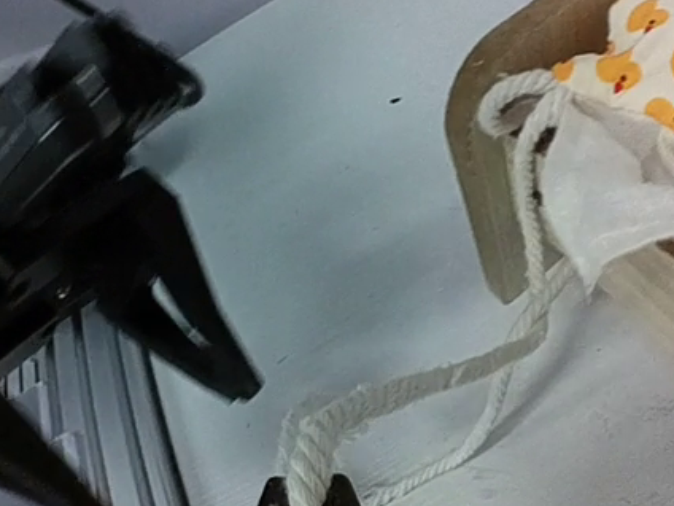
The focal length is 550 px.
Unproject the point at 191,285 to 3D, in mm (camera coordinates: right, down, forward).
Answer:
(-49, 11, 180)

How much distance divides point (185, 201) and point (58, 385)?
168 millimetres

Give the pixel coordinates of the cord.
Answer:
(312,454)

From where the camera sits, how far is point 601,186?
0.108 meters

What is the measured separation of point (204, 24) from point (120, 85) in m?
0.503

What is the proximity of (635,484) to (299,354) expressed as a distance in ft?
0.613

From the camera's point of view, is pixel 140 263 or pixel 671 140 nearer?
pixel 671 140

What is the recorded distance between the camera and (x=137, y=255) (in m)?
0.181

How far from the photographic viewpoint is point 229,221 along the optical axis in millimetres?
377

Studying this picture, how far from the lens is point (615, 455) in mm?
213

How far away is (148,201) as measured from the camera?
0.585 feet

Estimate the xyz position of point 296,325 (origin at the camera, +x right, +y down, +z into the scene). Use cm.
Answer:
(-2.3, 4.2, 31.3)

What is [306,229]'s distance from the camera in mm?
347

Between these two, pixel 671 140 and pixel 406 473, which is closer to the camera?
pixel 671 140

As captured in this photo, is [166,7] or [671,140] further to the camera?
[166,7]

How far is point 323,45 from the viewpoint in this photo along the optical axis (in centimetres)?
45.2

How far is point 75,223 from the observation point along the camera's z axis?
157mm
